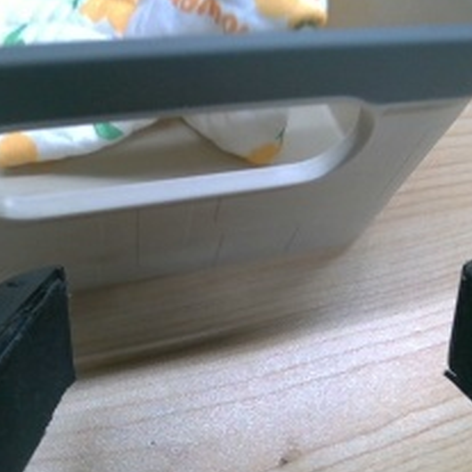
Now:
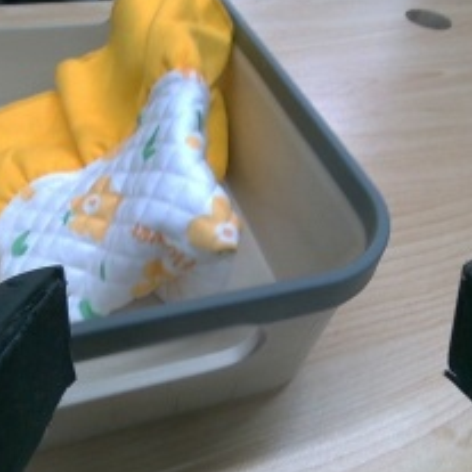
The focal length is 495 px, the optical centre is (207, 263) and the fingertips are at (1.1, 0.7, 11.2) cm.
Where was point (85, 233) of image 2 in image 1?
[102, 20]
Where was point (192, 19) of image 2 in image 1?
out of view
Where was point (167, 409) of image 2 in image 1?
[205, 253]
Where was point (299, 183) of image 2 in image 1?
out of view
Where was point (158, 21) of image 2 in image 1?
out of view
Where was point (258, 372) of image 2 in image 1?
[330, 212]
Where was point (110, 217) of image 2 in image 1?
out of view
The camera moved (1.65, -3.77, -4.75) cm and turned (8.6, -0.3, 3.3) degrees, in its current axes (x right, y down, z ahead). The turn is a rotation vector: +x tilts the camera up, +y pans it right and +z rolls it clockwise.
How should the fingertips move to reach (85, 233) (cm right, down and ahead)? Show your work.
Same point in image 1: (102, 20)
Lens distortion: small
Without the rotation = (102, 20) rotated by (-8.6, 0.3, -3.3) degrees = (100, 112)
Disparity in y = 112 - 233 = -121 px
Pixels from centre = 112 - 263 = -151 px
Depth = (focal length * move down - pixels from centre * move ahead) / disparity = (495 * (-3.77) - (-151) * (-4.75)) / (-121) = (-1866.15 - 717.25) / (-121) = -2583.4 / (-121) = 21.4 cm
Right of the camera = (x - centre x) * depth / focal length = (85 - 207) * 21.4 / 495 = -5.3 cm
Down from the camera = (y - centre y) * depth / focal length = (233 - 263) * 21.4 / 495 = -1.3 cm
From the fingertips = (right, down, depth) - fingertips = (-5.3, -1.3, 21.4) - (1.1, 0.7, 11.2) = (-6.4, -2.0, 10.2) cm
If I closed now, would that point be between the fingertips? no
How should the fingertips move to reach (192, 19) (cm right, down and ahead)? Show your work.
Same point in image 1: out of view, so can't triangulate
Depth by eye ≈ 24.1 cm
Right of the camera = (x - centre x) * depth / focal length = (192 - 207) * 24.1 / 495 = -0.7 cm
Down from the camera = (y - centre y) * depth / focal length = (19 - 263) * 24.1 / 495 = -11.9 cm
From the fingertips = (right, down, depth) - fingertips = (-0.7, -11.9, 24.1) - (1.1, 0.7, 11.2) = (-1.8, -12.6, 12.9) cm
If I closed now, would that point be between the fingertips? no
